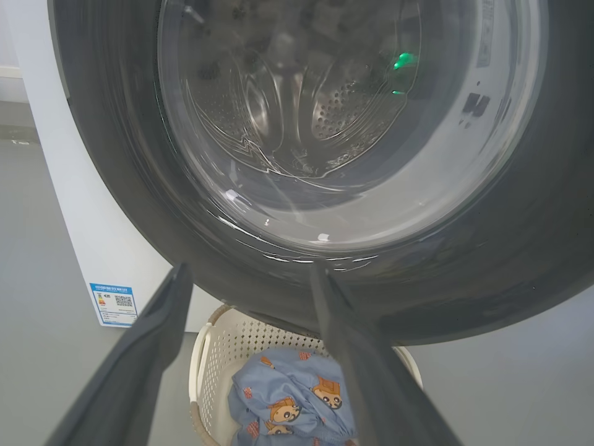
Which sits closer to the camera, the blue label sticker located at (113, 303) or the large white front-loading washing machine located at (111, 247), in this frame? The large white front-loading washing machine
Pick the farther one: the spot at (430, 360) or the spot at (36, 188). The spot at (36, 188)
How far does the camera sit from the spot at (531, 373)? 63.5 cm
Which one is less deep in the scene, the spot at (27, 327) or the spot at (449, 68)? The spot at (449, 68)
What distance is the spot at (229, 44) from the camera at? 29.5 cm
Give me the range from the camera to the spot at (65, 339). 48.7 cm
